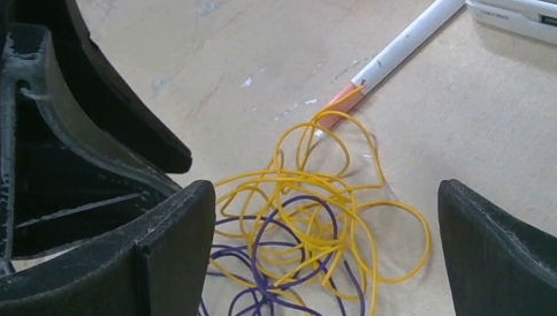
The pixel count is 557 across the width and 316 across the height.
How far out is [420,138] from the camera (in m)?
0.26

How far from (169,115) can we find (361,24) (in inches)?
6.09

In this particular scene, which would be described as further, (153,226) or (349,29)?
(349,29)

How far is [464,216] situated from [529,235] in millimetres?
25

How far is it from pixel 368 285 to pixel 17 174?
0.17m

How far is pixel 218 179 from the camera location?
0.33 metres

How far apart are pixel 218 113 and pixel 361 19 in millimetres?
116

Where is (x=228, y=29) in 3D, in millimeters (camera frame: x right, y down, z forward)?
(-36, -94, 369)

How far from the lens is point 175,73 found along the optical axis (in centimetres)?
38.4

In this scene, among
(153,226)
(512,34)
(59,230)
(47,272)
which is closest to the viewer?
(47,272)

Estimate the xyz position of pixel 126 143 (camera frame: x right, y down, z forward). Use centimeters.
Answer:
(-6.9, -0.7, 23.7)

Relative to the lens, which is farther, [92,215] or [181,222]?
[92,215]

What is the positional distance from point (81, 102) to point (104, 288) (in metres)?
0.15

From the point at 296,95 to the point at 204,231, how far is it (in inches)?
7.52

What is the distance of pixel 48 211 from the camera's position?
0.652ft

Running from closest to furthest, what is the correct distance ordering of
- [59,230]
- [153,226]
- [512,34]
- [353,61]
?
[153,226]
[59,230]
[512,34]
[353,61]

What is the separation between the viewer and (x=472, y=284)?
112 mm

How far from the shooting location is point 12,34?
5.78 inches

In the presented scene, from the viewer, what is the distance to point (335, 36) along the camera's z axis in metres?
0.32

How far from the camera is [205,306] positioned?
304 mm

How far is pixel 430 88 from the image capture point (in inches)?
10.65

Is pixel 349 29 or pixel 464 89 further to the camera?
pixel 349 29

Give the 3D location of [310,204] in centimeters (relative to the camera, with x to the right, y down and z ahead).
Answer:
(1.9, 2.6, 28.7)
